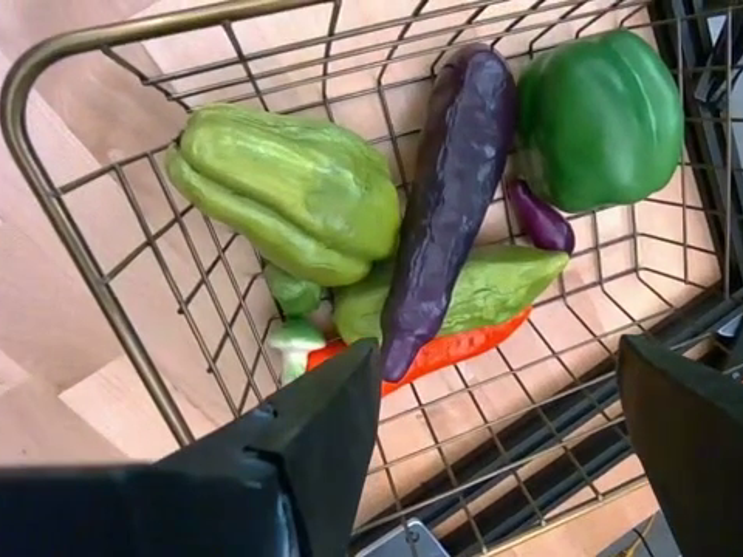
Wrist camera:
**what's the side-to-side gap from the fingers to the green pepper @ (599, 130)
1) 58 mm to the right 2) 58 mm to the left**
1

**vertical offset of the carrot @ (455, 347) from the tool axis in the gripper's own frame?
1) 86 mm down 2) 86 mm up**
1

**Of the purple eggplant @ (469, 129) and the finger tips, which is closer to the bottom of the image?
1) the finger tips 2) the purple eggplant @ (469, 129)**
1

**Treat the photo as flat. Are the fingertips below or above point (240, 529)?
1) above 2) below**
1

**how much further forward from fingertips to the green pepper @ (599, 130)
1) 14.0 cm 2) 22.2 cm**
1

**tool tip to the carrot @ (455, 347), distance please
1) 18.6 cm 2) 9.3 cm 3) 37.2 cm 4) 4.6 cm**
1

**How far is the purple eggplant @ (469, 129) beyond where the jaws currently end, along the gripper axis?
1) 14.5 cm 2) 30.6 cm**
1

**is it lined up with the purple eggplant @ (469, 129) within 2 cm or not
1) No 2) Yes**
1

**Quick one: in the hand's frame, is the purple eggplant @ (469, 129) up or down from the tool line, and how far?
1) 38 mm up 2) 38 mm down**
1

